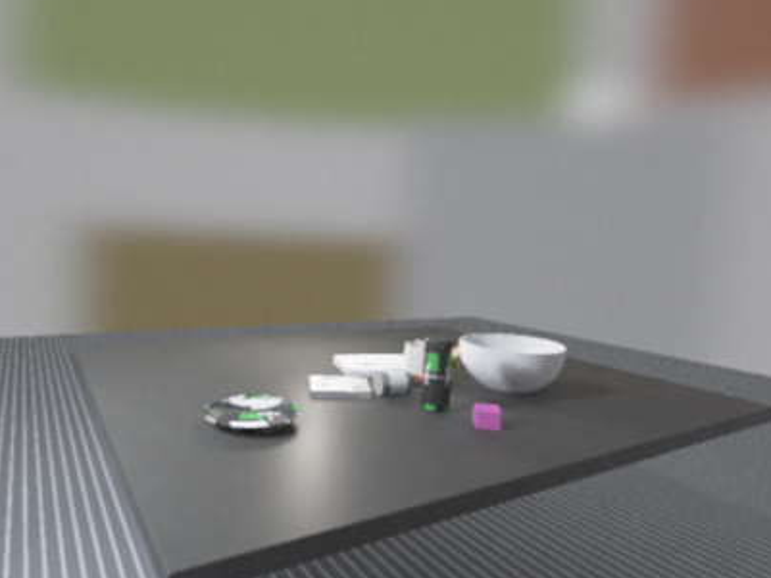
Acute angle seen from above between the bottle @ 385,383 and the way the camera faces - 63 deg
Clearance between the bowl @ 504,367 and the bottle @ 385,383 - 12 centimetres
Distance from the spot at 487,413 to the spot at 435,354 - 14 centimetres
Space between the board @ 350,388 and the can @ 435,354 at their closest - 10 centimetres
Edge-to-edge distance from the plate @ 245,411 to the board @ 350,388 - 10 centimetres
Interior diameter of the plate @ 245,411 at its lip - 15 centimetres
